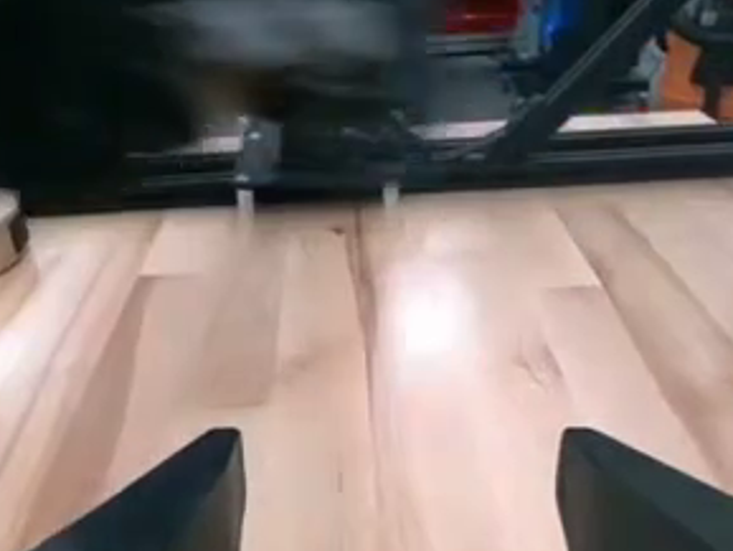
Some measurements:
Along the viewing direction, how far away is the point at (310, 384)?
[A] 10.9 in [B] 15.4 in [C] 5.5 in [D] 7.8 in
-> B
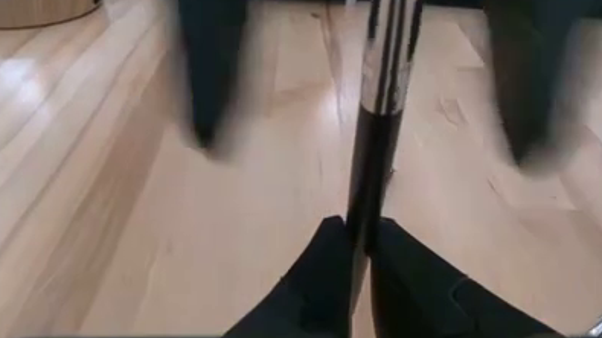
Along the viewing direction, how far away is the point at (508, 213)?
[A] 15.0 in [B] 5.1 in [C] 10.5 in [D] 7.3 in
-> C
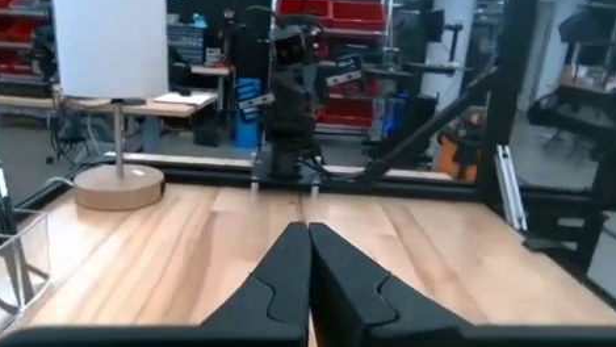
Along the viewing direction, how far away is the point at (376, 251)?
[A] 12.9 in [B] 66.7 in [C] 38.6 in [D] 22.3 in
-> D
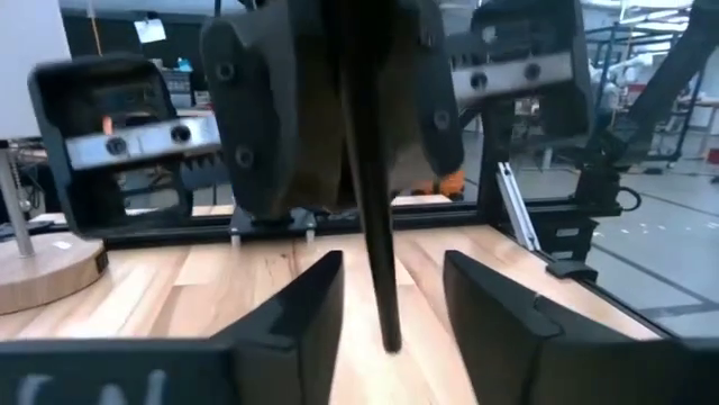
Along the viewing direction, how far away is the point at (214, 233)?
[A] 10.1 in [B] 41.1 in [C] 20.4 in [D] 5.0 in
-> C
